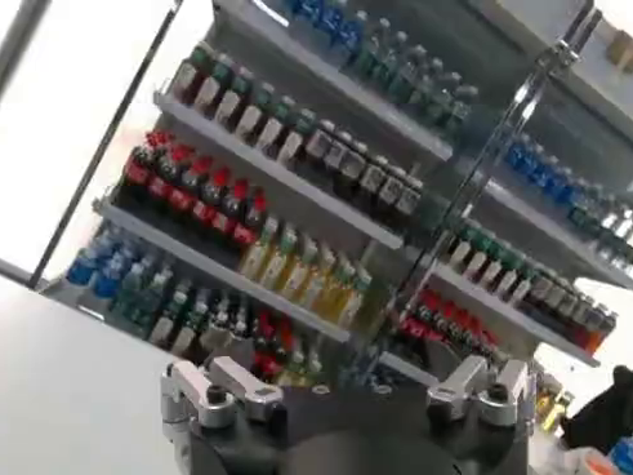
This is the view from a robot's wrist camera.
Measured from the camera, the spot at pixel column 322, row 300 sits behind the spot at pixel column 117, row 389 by 0.95 m.
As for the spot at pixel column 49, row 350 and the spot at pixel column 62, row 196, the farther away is the spot at pixel column 62, row 196.
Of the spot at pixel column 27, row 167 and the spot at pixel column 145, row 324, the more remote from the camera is the spot at pixel column 27, row 167.
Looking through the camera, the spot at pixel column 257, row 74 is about 1.52 m away.
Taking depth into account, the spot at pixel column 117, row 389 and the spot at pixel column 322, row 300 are 0.98 m apart.
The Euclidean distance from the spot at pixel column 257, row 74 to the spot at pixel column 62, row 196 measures 0.98 m.
